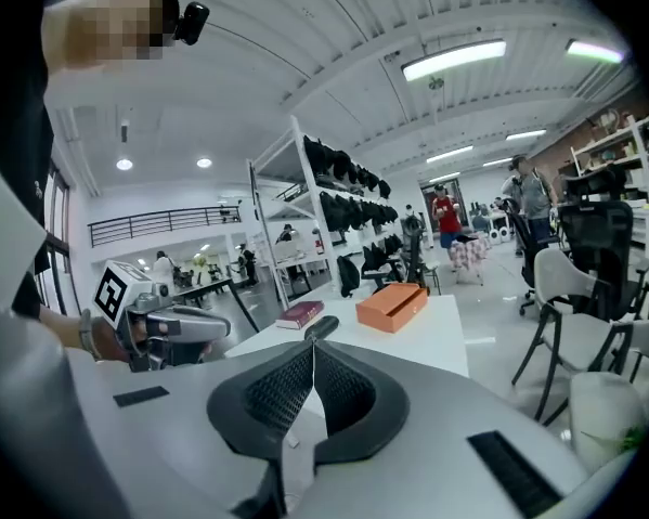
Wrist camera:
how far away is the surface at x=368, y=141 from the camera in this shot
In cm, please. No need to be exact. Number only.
282
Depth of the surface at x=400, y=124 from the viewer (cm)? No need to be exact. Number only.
236
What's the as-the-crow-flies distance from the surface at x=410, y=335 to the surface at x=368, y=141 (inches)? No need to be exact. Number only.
141
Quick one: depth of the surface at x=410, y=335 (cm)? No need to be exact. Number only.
46
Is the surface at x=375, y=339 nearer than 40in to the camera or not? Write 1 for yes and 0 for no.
1
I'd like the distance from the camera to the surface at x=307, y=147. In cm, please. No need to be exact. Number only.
94
